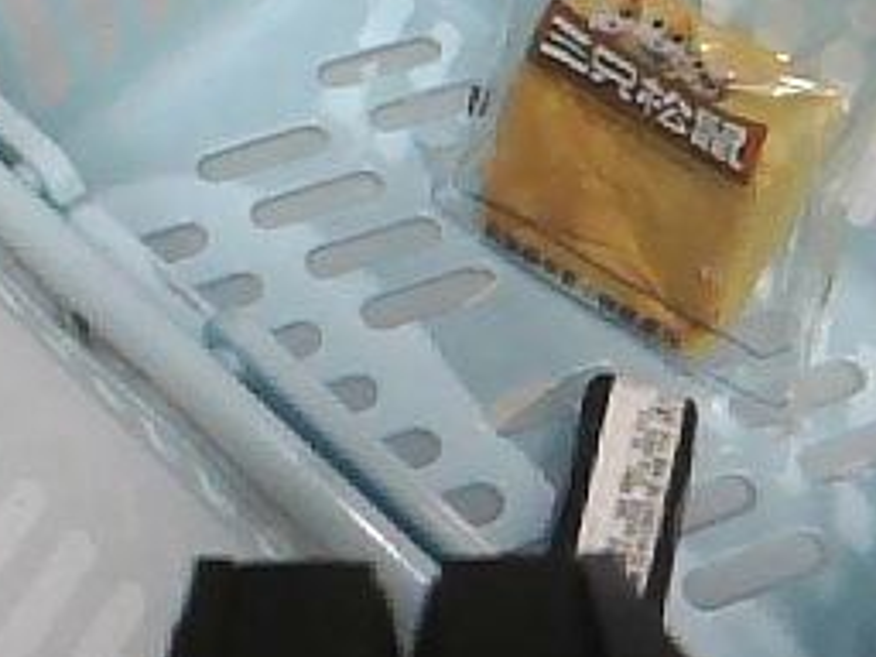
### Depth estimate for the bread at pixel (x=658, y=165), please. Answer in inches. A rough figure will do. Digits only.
16

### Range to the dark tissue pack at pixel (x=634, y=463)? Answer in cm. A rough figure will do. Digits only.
37

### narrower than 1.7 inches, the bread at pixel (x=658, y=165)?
nope

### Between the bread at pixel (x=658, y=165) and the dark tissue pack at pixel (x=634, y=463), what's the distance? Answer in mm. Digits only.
76

